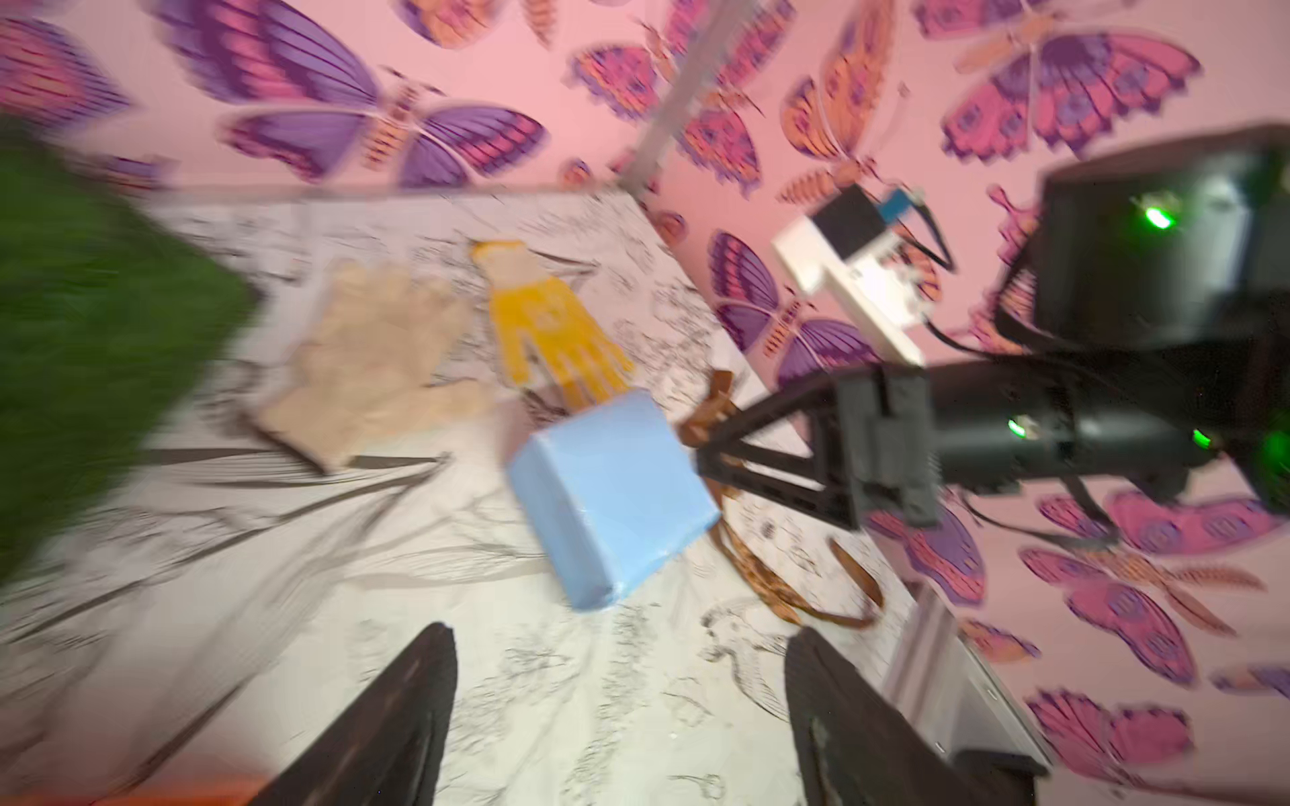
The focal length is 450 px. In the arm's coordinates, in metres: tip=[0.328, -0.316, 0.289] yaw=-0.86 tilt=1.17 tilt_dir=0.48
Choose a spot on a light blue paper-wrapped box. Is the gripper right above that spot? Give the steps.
Light blue paper-wrapped box: pixel (611, 494)
Spot straight below the gripper: (415, 722)
Error right in the picture ~ 0.096 m
Error up in the picture ~ 0.138 m
Picture right, in the arm's axes = (cos(yaw), sin(yaw)) = (cos(-0.86), sin(-0.86)) = (0.652, -0.758)
Picture up, in the arm's axes = (-sin(yaw), cos(yaw)) = (0.758, 0.652)
Move = error right * picture right + error up * picture up = 0.096 * (0.652, -0.758) + 0.138 * (0.758, 0.652) = (0.167, 0.017) m
New position = tip + move = (0.328, -0.316) + (0.167, 0.017) = (0.495, -0.299) m
Distance to move = sqrt(0.167**2 + 0.017**2) = 0.168 m
Lined up (within 0.02 m)? 0.168 >= 0.02, so no
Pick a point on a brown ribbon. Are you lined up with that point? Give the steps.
Brown ribbon: pixel (772, 597)
Spot straight below the gripper: (415, 722)
Error right in the picture ~ 0.333 m
Error up in the picture ~ 0.111 m
Picture right, in the arm's axes = (cos(yaw), sin(yaw)) = (cos(-0.86), sin(-0.86)) = (0.652, -0.758)
Picture up, in the arm's axes = (-sin(yaw), cos(yaw)) = (0.758, 0.652)
Move = error right * picture right + error up * picture up = 0.333 * (0.652, -0.758) + 0.111 * (0.758, 0.652) = (0.301, -0.180) m
New position = tip + move = (0.328, -0.316) + (0.301, -0.180) = (0.629, -0.496) m
Distance to move = sqrt(0.301**2 + (-0.180)**2) = 0.351 m
Lined up (within 0.02 m)? 0.351 >= 0.02, so no
